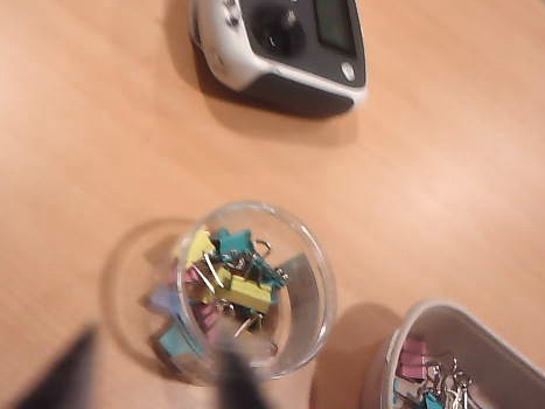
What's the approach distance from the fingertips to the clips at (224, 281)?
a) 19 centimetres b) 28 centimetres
a
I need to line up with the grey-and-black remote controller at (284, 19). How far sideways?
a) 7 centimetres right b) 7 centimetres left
a
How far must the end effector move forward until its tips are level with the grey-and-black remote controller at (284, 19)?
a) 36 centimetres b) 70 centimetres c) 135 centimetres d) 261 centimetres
a
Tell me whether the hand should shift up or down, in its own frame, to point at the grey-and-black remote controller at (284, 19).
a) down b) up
a
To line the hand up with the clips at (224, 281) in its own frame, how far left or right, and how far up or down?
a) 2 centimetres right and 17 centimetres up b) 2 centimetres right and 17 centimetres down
b
